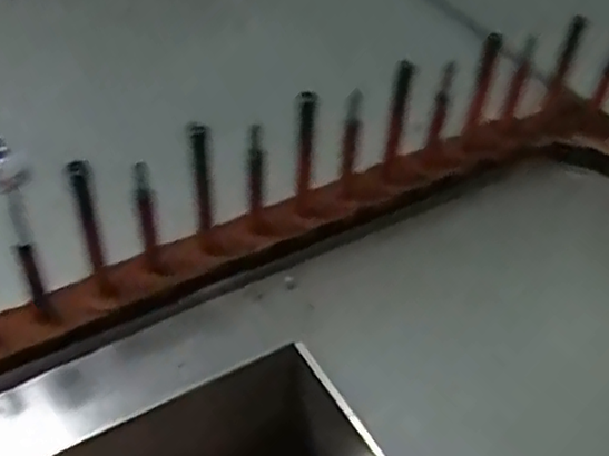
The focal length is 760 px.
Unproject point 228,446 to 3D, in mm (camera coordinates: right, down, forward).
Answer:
(-70, 203, 705)

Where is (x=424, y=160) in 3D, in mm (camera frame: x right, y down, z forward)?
(128, -72, 817)

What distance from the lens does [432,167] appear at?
821mm

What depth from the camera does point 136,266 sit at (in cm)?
65.5

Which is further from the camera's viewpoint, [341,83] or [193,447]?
[341,83]

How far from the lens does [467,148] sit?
849mm

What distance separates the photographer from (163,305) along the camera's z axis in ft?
2.303

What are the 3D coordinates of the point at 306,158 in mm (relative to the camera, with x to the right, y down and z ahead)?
(2, -65, 714)

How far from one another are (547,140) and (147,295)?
0.463 m

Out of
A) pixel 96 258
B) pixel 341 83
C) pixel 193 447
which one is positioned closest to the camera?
pixel 96 258

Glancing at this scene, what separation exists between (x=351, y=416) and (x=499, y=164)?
14.28 inches

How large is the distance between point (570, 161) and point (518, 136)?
0.083 meters

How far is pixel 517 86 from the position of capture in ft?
2.692

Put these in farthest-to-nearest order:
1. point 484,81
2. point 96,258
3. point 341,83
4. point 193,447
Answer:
point 341,83 → point 484,81 → point 193,447 → point 96,258

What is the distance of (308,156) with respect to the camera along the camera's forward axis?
715 millimetres

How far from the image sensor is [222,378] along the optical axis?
69.0 centimetres

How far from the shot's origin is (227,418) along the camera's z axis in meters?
0.699

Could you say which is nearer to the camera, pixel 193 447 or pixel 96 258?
pixel 96 258

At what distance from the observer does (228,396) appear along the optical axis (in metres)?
0.695

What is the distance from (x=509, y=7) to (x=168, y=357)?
109.2cm

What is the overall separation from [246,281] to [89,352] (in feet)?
0.527

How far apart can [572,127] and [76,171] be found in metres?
0.551

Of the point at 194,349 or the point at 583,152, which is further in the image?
the point at 583,152
